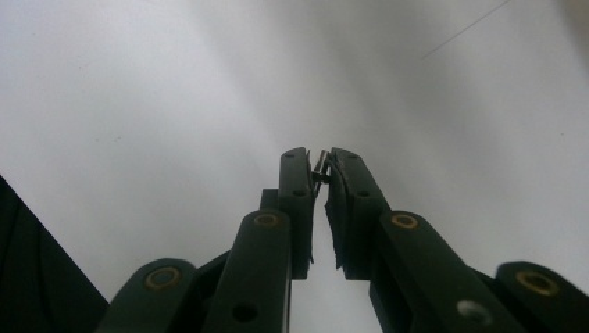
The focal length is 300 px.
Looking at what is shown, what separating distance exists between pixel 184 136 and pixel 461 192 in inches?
5.83

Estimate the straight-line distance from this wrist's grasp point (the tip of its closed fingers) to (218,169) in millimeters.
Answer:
64

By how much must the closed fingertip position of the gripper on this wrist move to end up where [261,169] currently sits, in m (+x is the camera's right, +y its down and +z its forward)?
(-0.025, -0.007, 0.044)

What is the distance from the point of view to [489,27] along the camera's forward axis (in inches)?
5.76

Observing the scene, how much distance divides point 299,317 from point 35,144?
0.166 m

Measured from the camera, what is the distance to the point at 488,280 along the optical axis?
6.2cm

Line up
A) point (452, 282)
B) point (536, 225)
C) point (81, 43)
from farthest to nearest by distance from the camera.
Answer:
point (536, 225), point (81, 43), point (452, 282)

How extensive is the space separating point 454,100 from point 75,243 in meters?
0.213

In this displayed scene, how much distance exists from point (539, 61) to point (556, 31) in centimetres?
1.5

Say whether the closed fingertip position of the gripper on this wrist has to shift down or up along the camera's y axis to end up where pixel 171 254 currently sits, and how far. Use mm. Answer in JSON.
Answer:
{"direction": "down", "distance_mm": 39}

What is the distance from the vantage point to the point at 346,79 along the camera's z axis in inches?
5.88

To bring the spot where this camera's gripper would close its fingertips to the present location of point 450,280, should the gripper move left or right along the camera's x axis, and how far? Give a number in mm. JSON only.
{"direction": "right", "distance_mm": 19}

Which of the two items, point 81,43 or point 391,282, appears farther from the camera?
point 81,43

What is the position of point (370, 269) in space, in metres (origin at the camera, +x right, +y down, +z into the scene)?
(0.021, 0.028, 0.081)

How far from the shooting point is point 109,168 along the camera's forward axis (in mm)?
154

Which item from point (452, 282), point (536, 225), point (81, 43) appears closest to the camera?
point (452, 282)

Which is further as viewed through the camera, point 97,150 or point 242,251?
point 97,150

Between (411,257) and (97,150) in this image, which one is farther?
(97,150)

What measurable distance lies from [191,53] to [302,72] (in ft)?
0.179

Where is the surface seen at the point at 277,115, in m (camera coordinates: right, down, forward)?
(-0.008, -0.026, 0.151)

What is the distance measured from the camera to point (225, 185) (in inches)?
6.17

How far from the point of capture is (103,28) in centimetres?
14.2

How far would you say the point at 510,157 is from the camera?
15.7 cm

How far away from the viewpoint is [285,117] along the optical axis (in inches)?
5.97

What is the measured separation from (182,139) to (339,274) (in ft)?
0.363

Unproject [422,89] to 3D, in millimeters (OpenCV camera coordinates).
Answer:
(65, -39, 151)

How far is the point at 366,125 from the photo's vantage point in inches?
6.04
